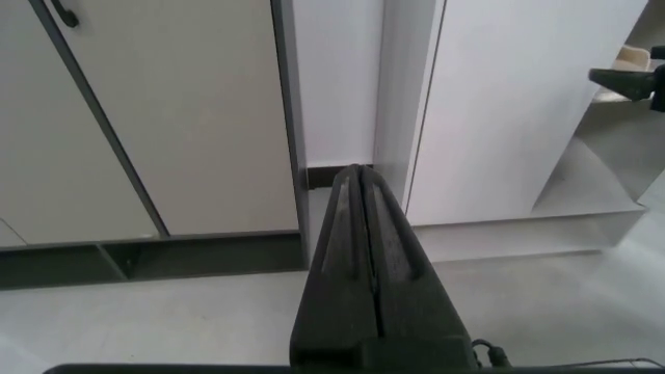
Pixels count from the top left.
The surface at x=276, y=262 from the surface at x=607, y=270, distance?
0.687 m
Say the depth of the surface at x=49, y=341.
0.614 m
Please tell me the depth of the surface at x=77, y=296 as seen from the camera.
0.669 m
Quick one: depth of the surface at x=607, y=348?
0.591 m
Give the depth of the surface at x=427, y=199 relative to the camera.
0.571 m
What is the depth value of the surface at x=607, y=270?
0.700 m
